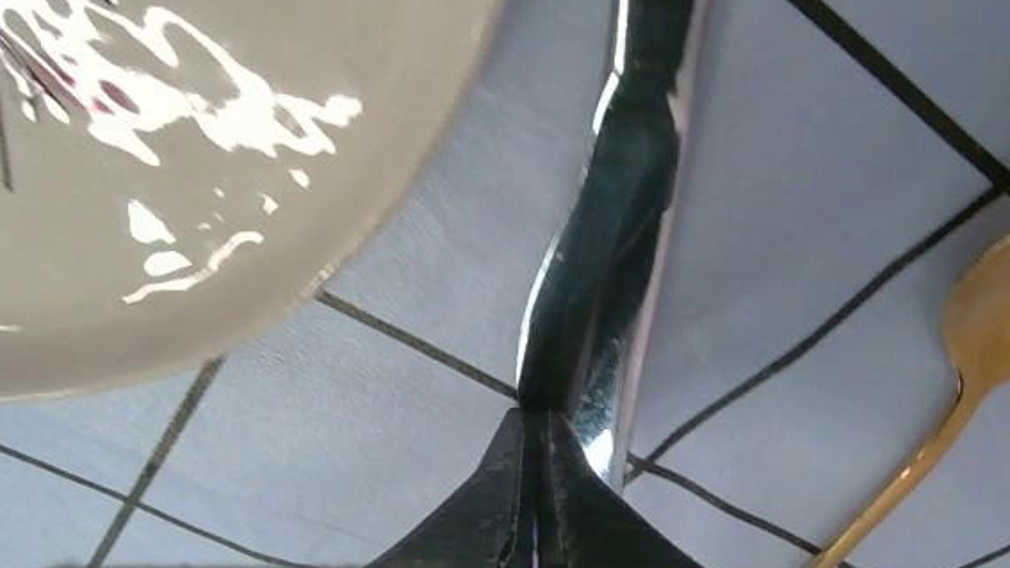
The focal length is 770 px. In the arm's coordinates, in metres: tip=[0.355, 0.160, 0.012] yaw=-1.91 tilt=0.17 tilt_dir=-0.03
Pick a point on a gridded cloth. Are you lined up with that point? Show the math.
Gridded cloth: at (971, 59)
Where the gripper would land: (538, 417)
Error right in the picture ≈ 0.058 m
Error up in the picture ≈ 0.072 m
Picture right, in the arm's axes = (cos(yaw), sin(yaw)) = (cos(-1.91), sin(-1.91)) = (-0.333, -0.943)
Picture up, in the arm's axes = (-sin(yaw), cos(yaw)) = (0.943, -0.333)
Move = error right · picture right + error up · picture up = 0.058 · (-0.333, -0.943) + 0.072 · (0.943, -0.333) = (0.049, -0.079) m
Target = tip + move = (0.355, 0.160) + (0.049, -0.079) = (0.404, 0.081) m
Distance to move = √(0.049² + (-0.079)²) = 0.093 m
Lined up (within 0.02 m)? 0.093 ≥ 0.02, so no
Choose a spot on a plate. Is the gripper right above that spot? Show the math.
Plate: at (122, 100)
Where the gripper would land: (538, 417)
Error right in the picture ≈ -0.055 m
Error up in the picture ≈ 0.066 m
Picture right, in the arm's axes = (cos(yaw), sin(yaw)) = (cos(-1.91), sin(-1.91)) = (-0.333, -0.943)
Picture up, in the arm's axes = (-sin(yaw), cos(yaw)) = (0.943, -0.333)
Move = error right · picture right + error up · picture up = -0.055 · (-0.333, -0.943) + 0.066 · (0.943, -0.333) = (0.081, 0.030) m
Target = tip + move = (0.355, 0.160) + (0.081, 0.030) = (0.436, 0.190) m
Distance to move = √(0.081² + 0.030²) = 0.086 m
Lined up (within 0.02 m)? 0.086 ≥ 0.02, so no
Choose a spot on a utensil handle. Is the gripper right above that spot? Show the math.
Utensil handle: at (920, 465)
Where the gripper would land: (538, 417)
Error right in the picture ≈ 0.077 m
Error up in the picture ≈ -0.008 m
Picture right, in the arm's axes = (cos(yaw), sin(yaw)) = (cos(-1.91), sin(-1.91)) = (-0.333, -0.943)
Picture up, in the arm's axes = (-sin(yaw), cos(yaw)) = (0.943, -0.333)
Move = error right · picture right + error up · picture up = 0.077 · (-0.333, -0.943) + (-0.008) · (0.943, -0.333) = (-0.033, -0.070) m
Target = tip + move = (0.355, 0.160) + (-0.033, -0.070) = (0.322, 0.090) m
Distance to move = √((-0.033)² + (-0.070)²) = 0.077 m
Lined up (within 0.02 m)? 0.077 ≥ 0.02, so no
